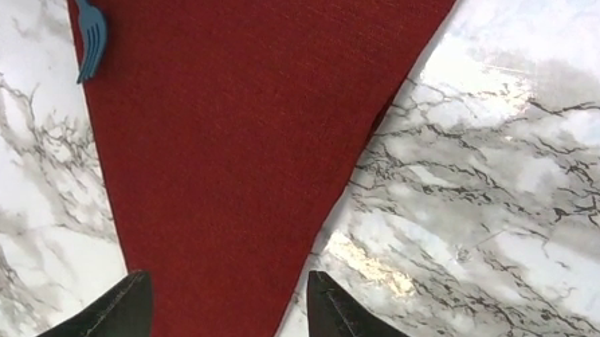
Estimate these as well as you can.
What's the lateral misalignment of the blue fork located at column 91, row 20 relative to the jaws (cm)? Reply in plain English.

The sideways correction needed to align the end effector with the blue fork located at column 91, row 20 is 9.2 cm left.

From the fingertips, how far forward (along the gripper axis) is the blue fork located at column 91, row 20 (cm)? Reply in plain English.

The remaining forward travel before the fingers are even with the blue fork located at column 91, row 20 is 22.9 cm.

